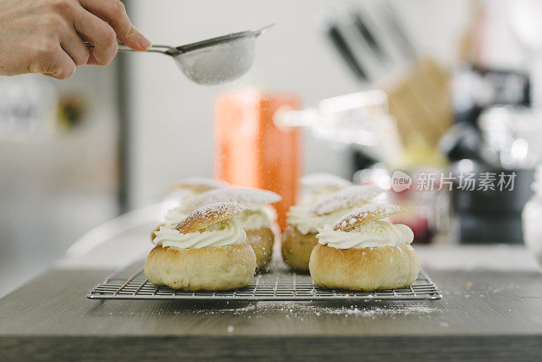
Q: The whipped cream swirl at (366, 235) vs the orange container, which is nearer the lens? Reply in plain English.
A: The whipped cream swirl, I think.
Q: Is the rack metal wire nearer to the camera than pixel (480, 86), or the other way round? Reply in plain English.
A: The rack metal wire is the nearer one.
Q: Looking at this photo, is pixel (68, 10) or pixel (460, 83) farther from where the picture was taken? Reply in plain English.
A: Pixel (460, 83) is farther.
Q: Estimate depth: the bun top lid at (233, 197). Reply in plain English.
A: 23.8 inches from the camera.
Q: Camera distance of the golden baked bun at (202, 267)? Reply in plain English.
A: It's roughly 21.8 inches from the lens.
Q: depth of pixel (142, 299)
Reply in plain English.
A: Estimated at 21.4 inches.
